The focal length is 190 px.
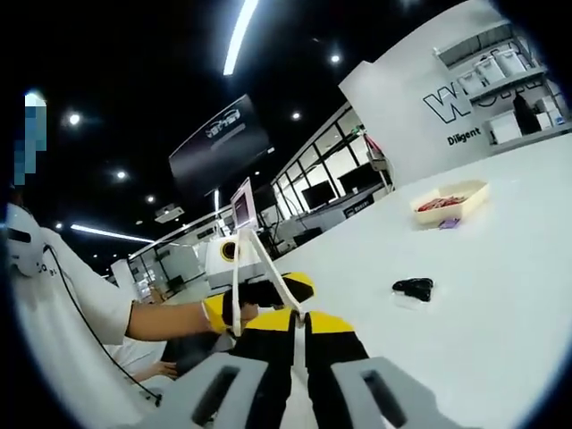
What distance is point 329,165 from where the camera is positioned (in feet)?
13.899

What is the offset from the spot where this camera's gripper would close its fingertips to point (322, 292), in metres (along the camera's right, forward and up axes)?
(0.030, 0.160, -0.053)

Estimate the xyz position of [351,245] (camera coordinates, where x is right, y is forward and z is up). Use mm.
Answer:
(139, 460, -50)

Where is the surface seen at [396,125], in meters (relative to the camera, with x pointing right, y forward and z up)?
(1.417, 2.129, 1.417)

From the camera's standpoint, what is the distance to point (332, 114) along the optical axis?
11.586ft

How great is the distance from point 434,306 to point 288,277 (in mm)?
143

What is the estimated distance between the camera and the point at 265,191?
281.5 centimetres

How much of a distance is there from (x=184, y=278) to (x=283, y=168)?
166.78 inches

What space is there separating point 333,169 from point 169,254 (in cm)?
484.7

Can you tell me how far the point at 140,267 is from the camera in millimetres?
3999

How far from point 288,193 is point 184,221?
3.104 meters

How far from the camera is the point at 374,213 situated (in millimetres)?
711

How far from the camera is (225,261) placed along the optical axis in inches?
8.36

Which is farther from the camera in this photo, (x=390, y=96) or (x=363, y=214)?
(x=390, y=96)

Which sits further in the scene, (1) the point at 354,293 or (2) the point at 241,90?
(2) the point at 241,90

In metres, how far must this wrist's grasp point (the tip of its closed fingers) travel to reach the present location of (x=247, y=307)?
0.106

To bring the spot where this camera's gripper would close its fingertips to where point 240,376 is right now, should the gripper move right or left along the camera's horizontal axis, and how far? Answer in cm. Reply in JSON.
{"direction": "left", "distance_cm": 3.1}

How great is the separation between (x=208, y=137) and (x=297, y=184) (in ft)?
14.753

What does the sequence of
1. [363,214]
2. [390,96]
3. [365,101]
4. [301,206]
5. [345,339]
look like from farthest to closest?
1. [301,206]
2. [365,101]
3. [390,96]
4. [363,214]
5. [345,339]

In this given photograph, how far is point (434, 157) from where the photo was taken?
191.2cm

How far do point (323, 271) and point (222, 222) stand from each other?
16.204 ft

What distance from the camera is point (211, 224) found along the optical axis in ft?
15.590

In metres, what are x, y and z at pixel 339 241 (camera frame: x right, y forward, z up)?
(0.129, 0.557, -0.049)

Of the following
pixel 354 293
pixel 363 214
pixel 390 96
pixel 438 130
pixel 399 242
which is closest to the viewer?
pixel 354 293

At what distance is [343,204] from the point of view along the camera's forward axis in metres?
2.332

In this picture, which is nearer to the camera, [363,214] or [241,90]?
[363,214]

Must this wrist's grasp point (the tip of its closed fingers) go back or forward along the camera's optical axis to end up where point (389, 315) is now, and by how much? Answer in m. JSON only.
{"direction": "forward", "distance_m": 0.033}
